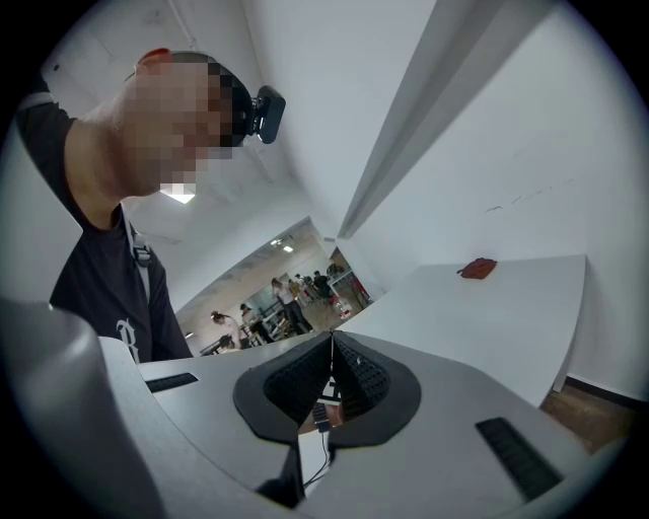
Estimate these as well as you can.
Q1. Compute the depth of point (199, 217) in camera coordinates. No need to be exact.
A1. That's 244 cm.

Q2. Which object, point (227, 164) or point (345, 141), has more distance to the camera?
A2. Point (227, 164) is further.

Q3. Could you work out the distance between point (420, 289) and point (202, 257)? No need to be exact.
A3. Best guess: 328 cm.

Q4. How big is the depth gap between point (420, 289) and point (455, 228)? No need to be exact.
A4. About 19 cm.

